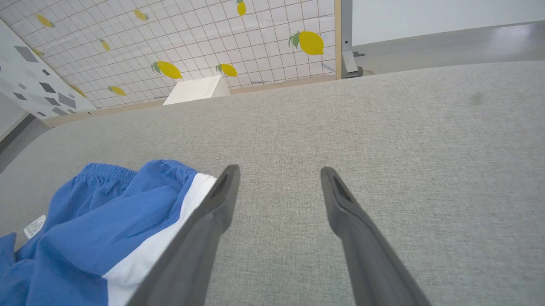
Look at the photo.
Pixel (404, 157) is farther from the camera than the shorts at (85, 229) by 1.4 inches.
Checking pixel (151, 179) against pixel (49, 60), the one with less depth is pixel (151, 179).
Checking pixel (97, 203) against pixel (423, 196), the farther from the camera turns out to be pixel (97, 203).
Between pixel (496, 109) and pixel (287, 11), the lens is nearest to pixel (496, 109).
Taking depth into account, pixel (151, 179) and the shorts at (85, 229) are 2.7 inches apart.
